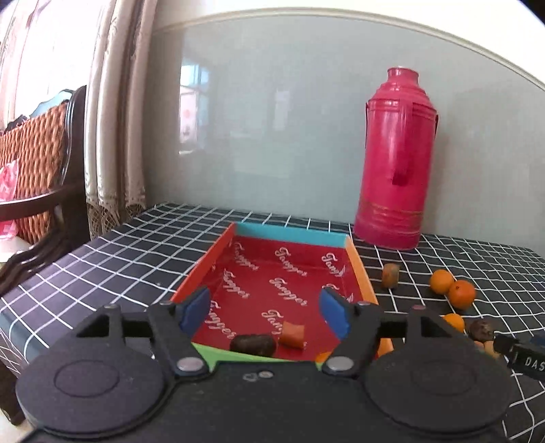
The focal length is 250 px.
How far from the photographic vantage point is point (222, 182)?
2.063ft

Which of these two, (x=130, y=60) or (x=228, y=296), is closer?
(x=228, y=296)

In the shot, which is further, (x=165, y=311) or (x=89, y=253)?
(x=89, y=253)

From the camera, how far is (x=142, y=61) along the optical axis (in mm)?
494

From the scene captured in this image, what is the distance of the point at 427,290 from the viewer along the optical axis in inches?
12.12

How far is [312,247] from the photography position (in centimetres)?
34.8

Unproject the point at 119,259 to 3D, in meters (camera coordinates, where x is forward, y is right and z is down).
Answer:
(0.337, -0.224, 0.043)

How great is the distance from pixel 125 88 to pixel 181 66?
0.162 metres

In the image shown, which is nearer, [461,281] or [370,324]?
[370,324]

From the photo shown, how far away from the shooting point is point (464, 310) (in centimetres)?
25.5

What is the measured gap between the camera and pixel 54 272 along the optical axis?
273 millimetres

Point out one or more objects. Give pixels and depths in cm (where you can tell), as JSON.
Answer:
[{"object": "red cardboard tray", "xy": [360, 269], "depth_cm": 25.8}, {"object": "wicker chair", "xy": [37, 170]}, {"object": "dark fruit", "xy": [252, 344], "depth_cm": 18.5}]

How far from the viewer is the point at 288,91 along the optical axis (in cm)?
52.8

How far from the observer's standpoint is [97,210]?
1.823 feet

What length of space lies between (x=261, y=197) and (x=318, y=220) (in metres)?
0.151

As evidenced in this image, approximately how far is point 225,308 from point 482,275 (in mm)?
446

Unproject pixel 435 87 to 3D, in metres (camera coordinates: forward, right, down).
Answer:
(0.440, 0.404, -0.345)

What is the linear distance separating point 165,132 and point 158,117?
0.055 m
